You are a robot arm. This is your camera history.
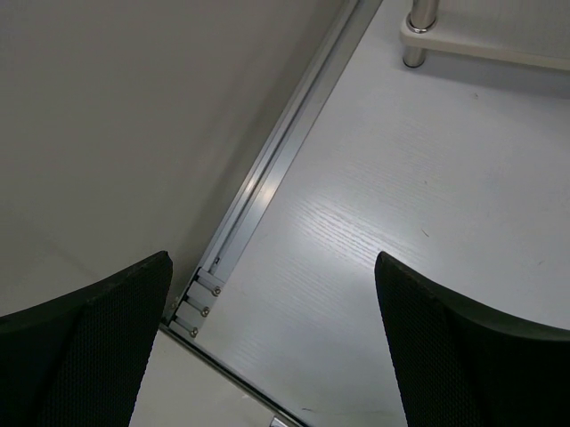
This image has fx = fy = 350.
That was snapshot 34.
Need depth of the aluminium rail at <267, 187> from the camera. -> 44.5cm.
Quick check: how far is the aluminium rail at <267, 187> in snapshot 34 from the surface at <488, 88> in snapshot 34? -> 28.7cm.
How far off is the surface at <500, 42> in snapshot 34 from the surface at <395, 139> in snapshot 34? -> 13.7cm.
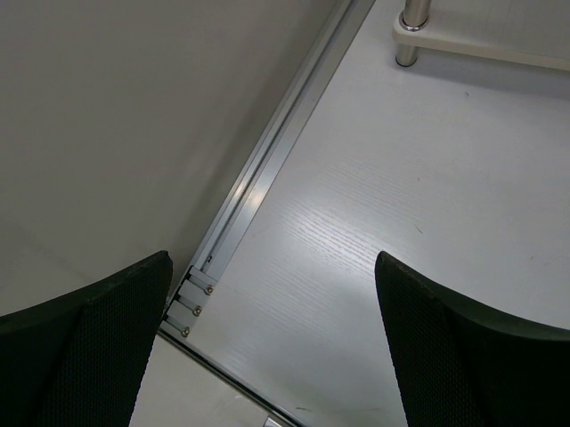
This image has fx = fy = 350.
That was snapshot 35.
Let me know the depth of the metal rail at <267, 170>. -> 44.5cm.
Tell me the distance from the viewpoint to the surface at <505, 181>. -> 38.7cm.
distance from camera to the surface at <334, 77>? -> 45.0cm.
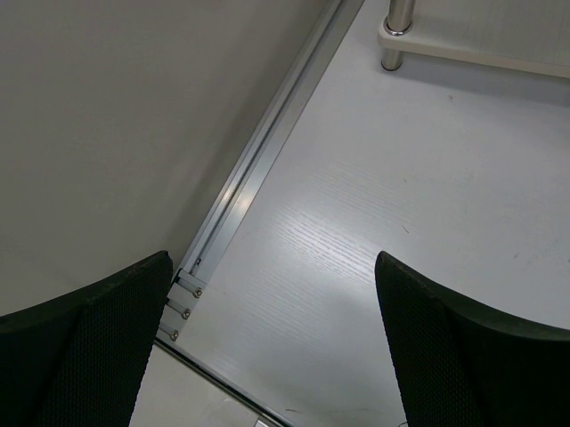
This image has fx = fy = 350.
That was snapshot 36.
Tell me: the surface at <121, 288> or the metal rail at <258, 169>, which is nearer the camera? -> The surface at <121, 288>.
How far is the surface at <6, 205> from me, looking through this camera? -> 43.4cm.
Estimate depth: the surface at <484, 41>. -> 35.8cm.
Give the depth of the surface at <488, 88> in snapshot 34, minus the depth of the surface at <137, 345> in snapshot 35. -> 29.0cm.
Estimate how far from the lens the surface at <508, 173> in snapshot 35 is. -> 38.8cm.
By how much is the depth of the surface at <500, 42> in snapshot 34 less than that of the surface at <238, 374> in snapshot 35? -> 5.9cm.
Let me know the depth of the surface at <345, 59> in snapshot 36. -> 45.8cm.
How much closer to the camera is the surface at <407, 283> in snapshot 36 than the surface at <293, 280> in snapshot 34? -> 31.1cm.
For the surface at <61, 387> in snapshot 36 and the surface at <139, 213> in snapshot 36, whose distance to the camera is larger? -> The surface at <139, 213> in snapshot 36.
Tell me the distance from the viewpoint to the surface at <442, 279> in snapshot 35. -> 38.0cm.
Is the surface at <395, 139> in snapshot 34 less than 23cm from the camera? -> No.
